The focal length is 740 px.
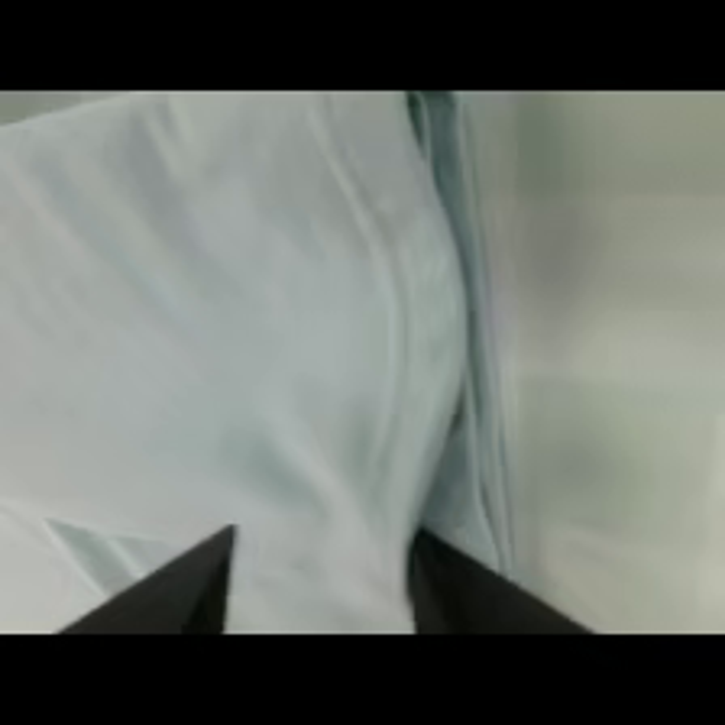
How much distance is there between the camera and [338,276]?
0.19 metres

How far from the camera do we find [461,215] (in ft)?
0.54

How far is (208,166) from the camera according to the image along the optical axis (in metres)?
0.19

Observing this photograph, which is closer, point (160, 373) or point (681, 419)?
point (681, 419)

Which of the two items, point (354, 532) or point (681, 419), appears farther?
point (354, 532)

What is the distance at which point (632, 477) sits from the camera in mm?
174

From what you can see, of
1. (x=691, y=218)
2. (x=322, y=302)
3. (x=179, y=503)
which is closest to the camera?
(x=691, y=218)

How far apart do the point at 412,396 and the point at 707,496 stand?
0.237 ft

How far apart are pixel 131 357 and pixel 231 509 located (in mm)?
64

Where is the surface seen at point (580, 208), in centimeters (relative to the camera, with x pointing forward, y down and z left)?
(14.9, -3.9, -5.3)

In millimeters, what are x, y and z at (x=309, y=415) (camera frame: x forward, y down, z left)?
(222, 4, 2)

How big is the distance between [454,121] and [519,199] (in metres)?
0.02

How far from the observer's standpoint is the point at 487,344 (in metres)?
0.18

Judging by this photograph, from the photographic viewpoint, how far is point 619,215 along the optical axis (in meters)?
0.15

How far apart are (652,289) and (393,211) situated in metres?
0.06

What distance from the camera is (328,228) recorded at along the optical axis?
7.18 inches

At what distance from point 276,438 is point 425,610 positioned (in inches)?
3.12

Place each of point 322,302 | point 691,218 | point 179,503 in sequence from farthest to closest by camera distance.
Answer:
point 179,503
point 322,302
point 691,218

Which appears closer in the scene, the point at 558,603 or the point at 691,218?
the point at 691,218

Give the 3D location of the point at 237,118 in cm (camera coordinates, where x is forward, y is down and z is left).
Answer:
(17.9, -6.9, 1.9)

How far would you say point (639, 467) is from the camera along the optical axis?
6.76 inches

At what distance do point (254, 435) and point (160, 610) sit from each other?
0.10 m

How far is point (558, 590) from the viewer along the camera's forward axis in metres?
0.20
